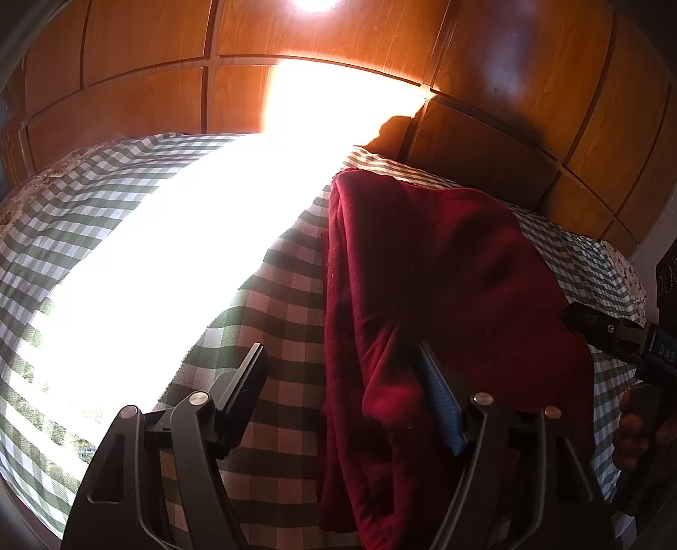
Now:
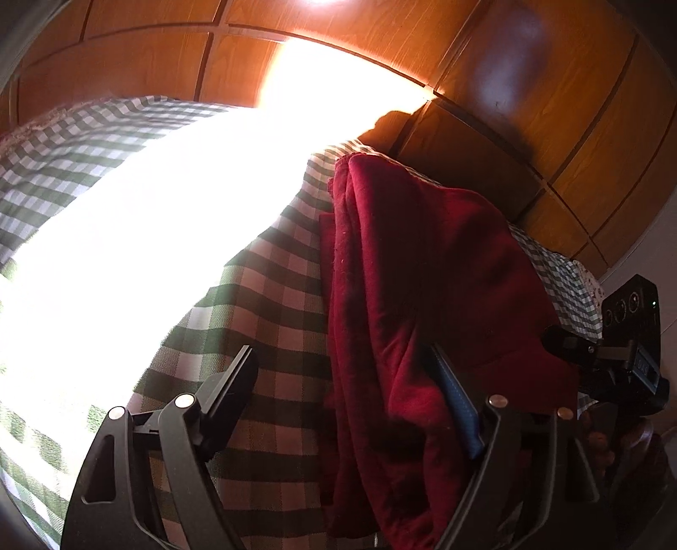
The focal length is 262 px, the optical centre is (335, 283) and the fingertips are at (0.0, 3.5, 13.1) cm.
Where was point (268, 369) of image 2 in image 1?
[273, 378]
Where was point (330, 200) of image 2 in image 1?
[328, 217]
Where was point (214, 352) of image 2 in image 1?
[226, 367]
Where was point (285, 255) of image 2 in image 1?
[288, 275]
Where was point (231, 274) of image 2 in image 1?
[240, 297]
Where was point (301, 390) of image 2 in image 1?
[302, 397]
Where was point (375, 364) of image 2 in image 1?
[360, 368]
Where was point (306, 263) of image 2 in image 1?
[309, 280]
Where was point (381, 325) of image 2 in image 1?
[363, 330]
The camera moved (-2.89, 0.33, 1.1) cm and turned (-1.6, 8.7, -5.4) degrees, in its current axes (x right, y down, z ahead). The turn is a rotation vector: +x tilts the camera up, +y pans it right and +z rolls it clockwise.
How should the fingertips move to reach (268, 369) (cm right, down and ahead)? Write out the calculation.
Match in image 1: (273, 378)
Lens distortion: small
With the camera's turn undone = (273, 378) rotated by (1.6, -8.7, 5.4) degrees = (221, 366)
Shift in x = 221 - 268 = -47 px
Pixels from centre = 221 - 335 = -114 px
Depth = (focal length * move right - pixels from centre * move ahead) / shift = (262 * (-2.89) - (-114) * 1.1) / (-47) = (-757.18 - (-125.4)) / (-47) = -631.78 / (-47) = 13.4 cm
Right of the camera ~ -3.7 cm
Down from the camera ~ 4.7 cm
Offset = (right, down, depth) - fingertips = (-3.7, 4.7, 13.4) - (0.0, 3.5, 13.1) = (-3.7, 1.2, 0.3) cm
If I closed now, would that point be between the fingertips? maybe
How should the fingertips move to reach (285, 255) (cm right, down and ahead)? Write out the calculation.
Match in image 1: (288, 275)
Lens distortion: small
With the camera's turn undone = (288, 275) rotated by (1.6, -8.7, 5.4) degrees = (247, 261)
Shift in x = 247 - 285 = -38 px
Pixels from centre = 247 - 335 = -88 px
Depth = (focal length * move right - pixels from centre * move ahead) / shift = (262 * (-2.89) - (-88) * 1.1) / (-38) = (-757.18 - (-96.8)) / (-38) = -660.38 / (-38) = 17.4 cm
Right of the camera = (x - centre x) * depth / focal length = (285 - 335) * 17.4 / 262 = -3.3 cm
Down from the camera = (y - centre y) * depth / focal length = (255 - 283) * 17.4 / 262 = -1.9 cm
Offset = (right, down, depth) - fingertips = (-3.3, -1.9, 17.4) - (0.0, 3.5, 13.1) = (-3.3, -5.4, 4.3) cm
If I closed now, would that point be between the fingertips? no
